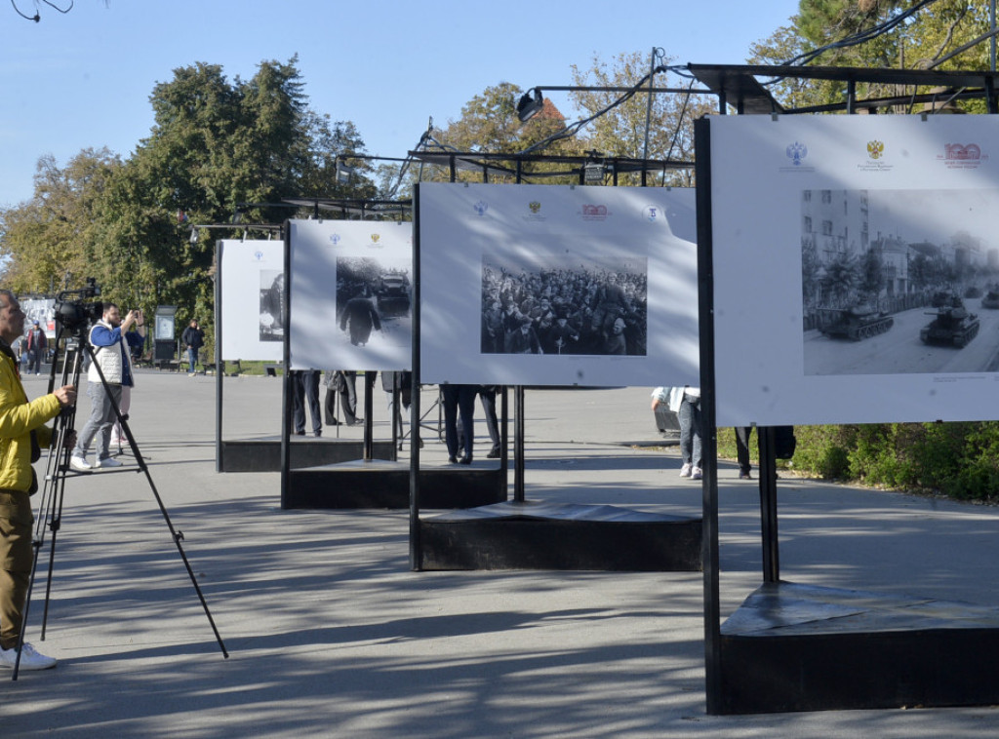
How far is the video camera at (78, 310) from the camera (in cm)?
653.9
